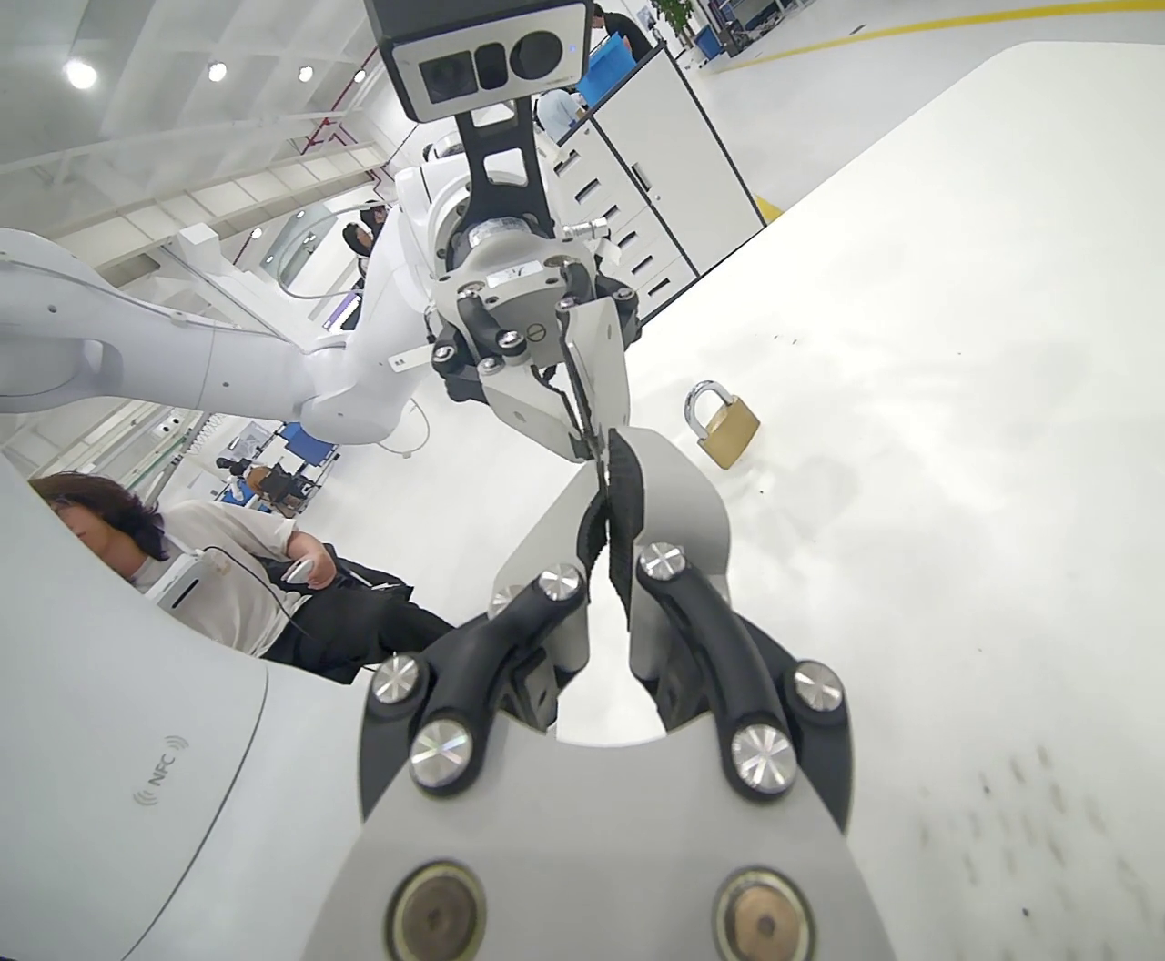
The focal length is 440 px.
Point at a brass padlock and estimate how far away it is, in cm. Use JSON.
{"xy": [724, 428], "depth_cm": 31.0}
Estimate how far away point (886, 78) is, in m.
2.35
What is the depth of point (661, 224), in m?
2.13
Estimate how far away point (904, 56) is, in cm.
238.1
